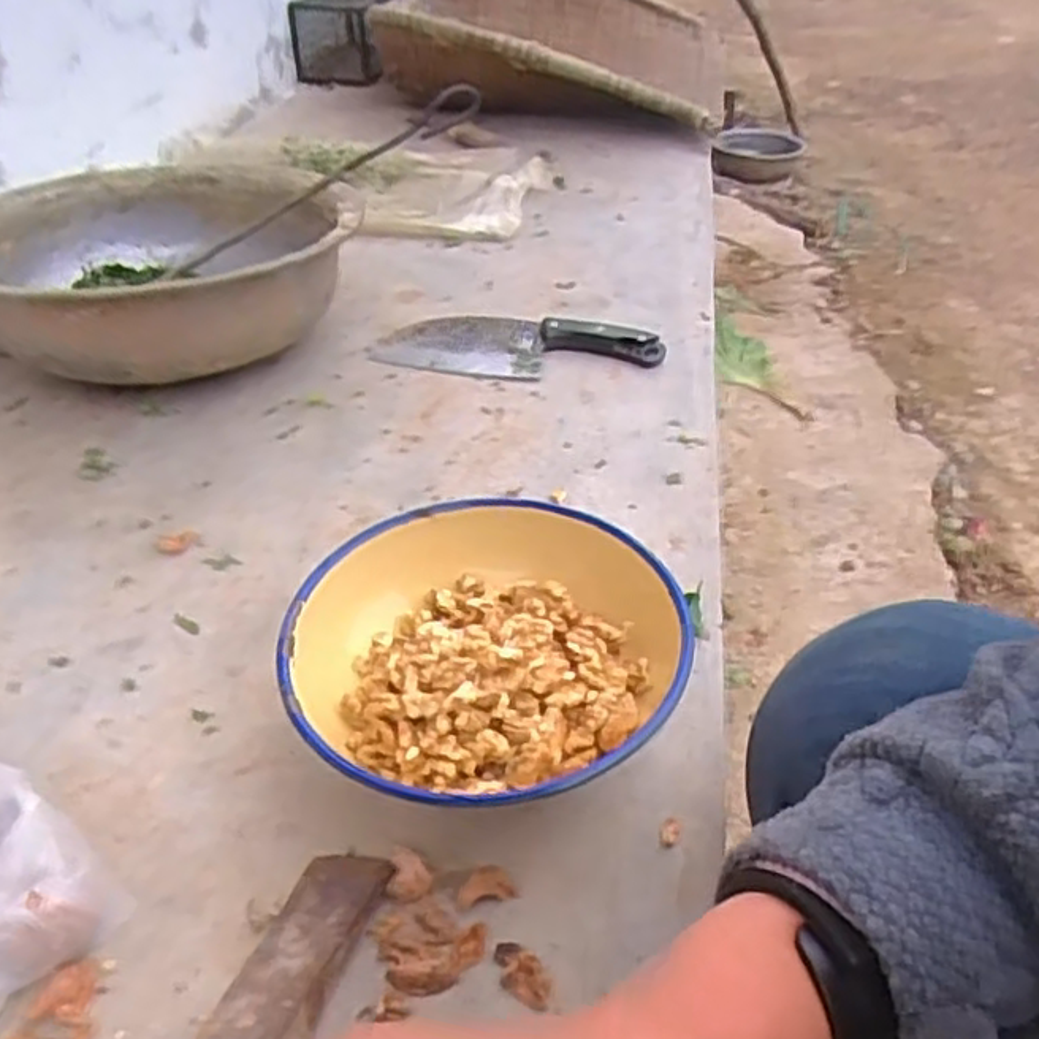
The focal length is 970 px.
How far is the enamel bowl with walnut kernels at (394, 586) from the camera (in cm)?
49.9
